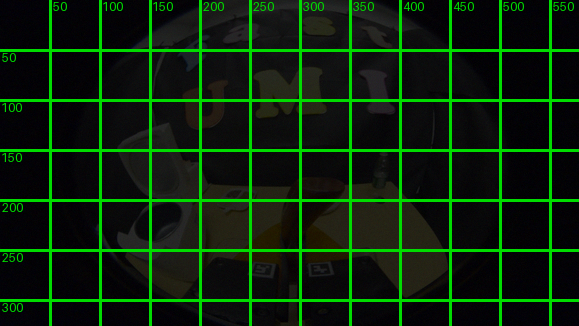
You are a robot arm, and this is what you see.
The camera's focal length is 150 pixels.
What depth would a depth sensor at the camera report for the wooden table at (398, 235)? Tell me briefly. I'd say 31.4 centimeters.
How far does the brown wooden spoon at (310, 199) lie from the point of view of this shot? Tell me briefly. Around 7.7 centimeters.
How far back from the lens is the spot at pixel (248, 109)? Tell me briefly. I'd estimate 67.5 centimeters.
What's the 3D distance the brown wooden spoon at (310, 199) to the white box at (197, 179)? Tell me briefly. My estimate is 72.8 centimeters.
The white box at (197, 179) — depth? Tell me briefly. The white box at (197, 179) sits about 62.2 centimeters away.
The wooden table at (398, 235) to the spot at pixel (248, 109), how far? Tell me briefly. Around 88.8 centimeters, point to point.
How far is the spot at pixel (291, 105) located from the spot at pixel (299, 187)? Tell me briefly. Somewhere around 68.8 centimeters.
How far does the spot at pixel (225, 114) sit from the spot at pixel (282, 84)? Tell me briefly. Roughly 34.8 centimeters.
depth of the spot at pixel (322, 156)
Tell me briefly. The spot at pixel (322, 156) sits about 73.4 centimeters away.
